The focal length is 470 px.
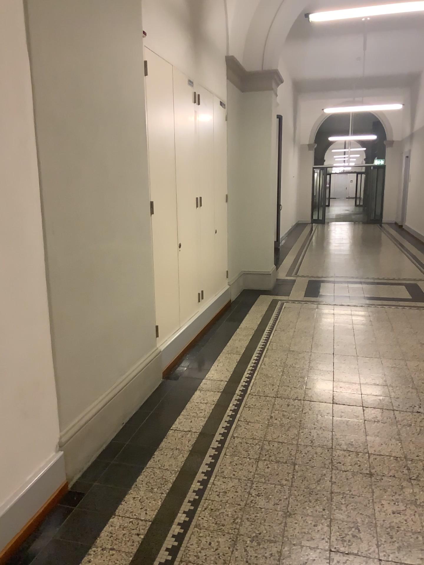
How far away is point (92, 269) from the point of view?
268cm

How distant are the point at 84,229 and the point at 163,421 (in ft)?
4.52

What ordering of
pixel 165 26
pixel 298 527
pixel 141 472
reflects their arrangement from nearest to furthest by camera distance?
pixel 298 527 → pixel 141 472 → pixel 165 26

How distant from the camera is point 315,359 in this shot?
162 inches

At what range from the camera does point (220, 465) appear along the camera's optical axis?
261cm

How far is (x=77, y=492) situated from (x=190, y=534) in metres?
0.67

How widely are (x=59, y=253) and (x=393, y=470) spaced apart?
2.09m

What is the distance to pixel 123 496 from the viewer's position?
236cm

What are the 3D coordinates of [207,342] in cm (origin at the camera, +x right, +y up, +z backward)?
(-3, -66, -467)

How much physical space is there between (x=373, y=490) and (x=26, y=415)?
174 centimetres

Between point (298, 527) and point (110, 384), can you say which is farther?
point (110, 384)

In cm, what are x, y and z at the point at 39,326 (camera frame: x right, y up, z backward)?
(-80, -23, -219)

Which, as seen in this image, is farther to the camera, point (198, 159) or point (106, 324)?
point (198, 159)

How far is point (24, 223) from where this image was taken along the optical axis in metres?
2.07

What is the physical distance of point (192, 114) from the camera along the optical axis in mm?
4438

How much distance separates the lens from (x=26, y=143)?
6.61 feet

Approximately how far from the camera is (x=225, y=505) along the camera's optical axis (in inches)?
89.9

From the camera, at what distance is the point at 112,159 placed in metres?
2.88

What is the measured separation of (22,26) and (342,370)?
10.6 feet

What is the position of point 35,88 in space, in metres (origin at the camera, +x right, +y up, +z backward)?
(-0.79, 0.84, -2.11)

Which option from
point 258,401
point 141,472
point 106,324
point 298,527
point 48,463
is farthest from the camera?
point 258,401

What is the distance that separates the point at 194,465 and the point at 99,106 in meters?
2.11
